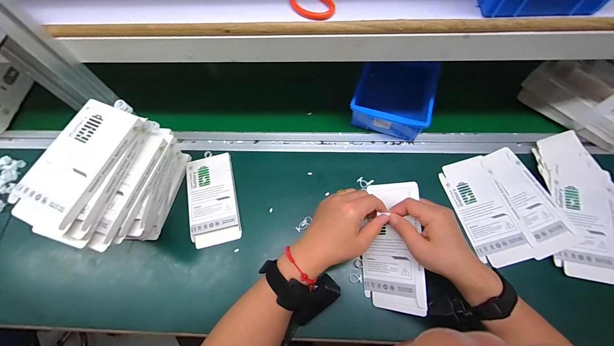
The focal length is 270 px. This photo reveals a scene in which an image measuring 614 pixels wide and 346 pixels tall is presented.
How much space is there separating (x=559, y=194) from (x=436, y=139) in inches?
7.82

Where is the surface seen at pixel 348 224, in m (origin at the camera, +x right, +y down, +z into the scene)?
(0.050, 0.062, 0.324)

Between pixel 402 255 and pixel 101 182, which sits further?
pixel 402 255

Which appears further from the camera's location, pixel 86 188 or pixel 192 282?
pixel 192 282

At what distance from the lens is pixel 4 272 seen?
0.43 m

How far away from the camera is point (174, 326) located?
15.25 inches

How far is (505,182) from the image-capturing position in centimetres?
44.4

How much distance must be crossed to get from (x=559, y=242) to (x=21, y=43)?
73.8 centimetres

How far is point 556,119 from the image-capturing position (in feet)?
1.60

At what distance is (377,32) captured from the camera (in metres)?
0.31

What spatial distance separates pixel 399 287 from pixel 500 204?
224 millimetres

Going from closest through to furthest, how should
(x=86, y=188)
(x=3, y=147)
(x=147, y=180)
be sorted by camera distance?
(x=86, y=188), (x=147, y=180), (x=3, y=147)

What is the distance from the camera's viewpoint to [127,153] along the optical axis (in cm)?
32.2

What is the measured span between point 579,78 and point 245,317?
2.034 ft

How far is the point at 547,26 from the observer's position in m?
0.30

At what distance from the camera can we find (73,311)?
0.41 m

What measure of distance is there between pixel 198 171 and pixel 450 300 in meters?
0.43

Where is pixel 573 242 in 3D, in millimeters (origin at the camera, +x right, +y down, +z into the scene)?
(393, 102, 397)

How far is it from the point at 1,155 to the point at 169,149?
0.40m

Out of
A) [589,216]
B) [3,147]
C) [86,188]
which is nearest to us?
[86,188]

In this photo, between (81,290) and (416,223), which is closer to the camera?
(416,223)

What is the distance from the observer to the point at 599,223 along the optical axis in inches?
15.71

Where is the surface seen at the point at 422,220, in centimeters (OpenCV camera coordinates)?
(14.5, 5.9, 33.8)
